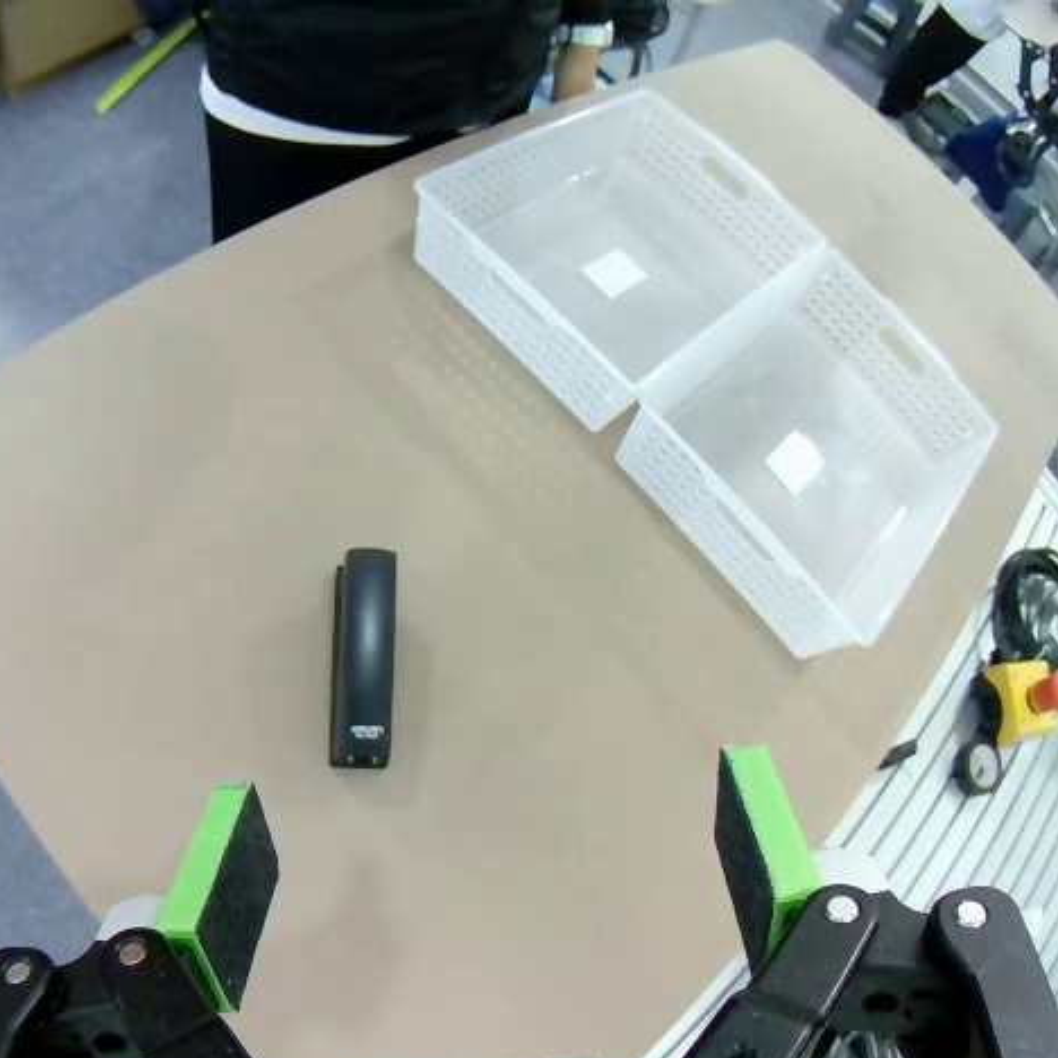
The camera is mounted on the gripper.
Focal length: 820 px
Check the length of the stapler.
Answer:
about 4.6 in
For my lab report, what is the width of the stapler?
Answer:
about 1.3 in
